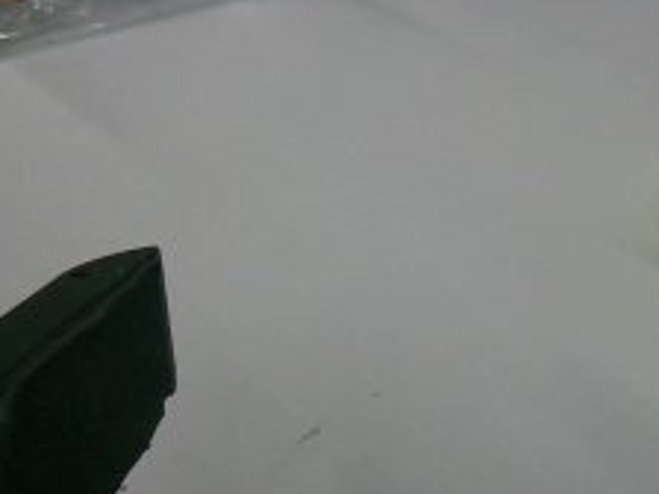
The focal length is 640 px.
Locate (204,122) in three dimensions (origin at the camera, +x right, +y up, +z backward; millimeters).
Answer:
(-47, 49, -258)

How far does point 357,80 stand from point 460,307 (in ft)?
0.450

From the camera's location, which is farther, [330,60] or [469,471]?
[330,60]

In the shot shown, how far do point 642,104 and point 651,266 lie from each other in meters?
0.110

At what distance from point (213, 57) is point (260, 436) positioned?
195 mm

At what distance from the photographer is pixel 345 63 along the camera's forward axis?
29.7 centimetres

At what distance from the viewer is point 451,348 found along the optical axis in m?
0.174

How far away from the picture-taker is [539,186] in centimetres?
22.7

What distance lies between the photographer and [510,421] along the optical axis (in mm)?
157

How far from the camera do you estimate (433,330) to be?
0.179 meters

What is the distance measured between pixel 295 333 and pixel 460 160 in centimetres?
10.1

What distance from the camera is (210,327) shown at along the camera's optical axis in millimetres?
182

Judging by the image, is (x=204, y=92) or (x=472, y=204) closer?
(x=472, y=204)

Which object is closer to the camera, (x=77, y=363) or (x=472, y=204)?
(x=77, y=363)

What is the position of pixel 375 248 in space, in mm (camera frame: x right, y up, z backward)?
(15, 0, -204)

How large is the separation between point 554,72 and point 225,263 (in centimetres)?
18.9

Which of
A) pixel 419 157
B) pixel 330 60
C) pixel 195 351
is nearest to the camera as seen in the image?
pixel 195 351

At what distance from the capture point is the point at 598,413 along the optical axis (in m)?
0.158

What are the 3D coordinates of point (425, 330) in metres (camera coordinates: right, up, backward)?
(0.027, -0.024, -0.179)

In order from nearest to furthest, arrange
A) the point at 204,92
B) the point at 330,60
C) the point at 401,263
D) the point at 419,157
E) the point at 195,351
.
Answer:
the point at 195,351, the point at 401,263, the point at 419,157, the point at 204,92, the point at 330,60

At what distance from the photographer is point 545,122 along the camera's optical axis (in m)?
0.260

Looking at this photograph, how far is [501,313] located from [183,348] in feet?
0.291

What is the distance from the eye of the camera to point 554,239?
207 mm
